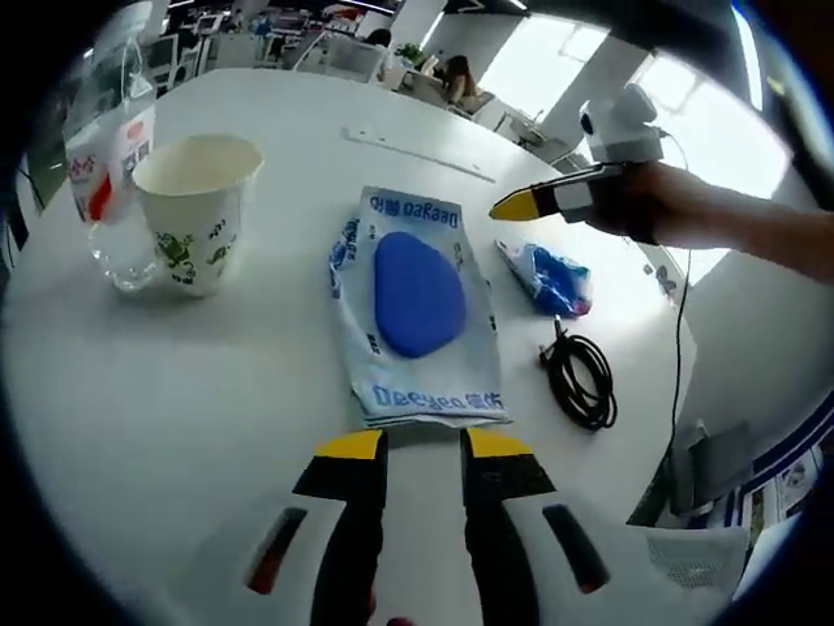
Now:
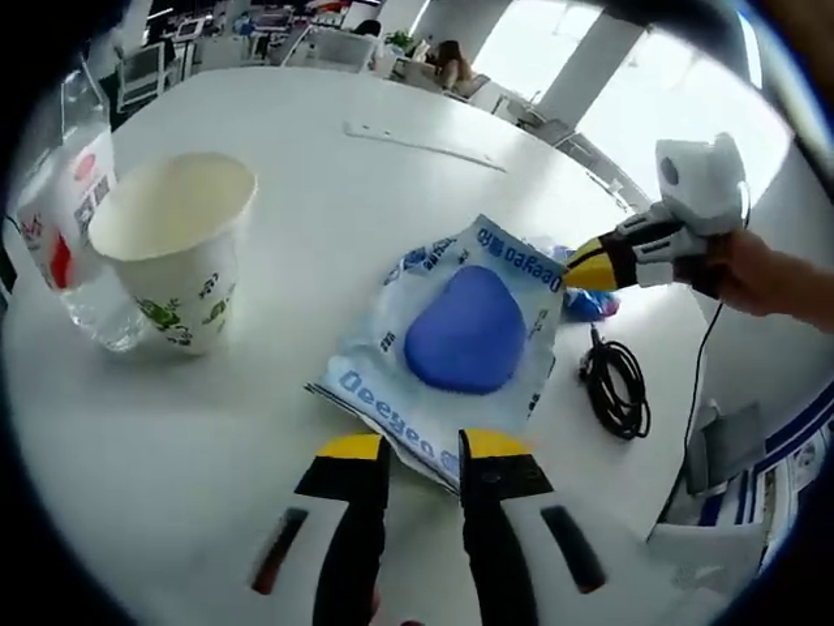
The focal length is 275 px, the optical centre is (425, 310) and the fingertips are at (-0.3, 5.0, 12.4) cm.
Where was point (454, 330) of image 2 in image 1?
[406, 292]
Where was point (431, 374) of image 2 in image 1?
[395, 337]
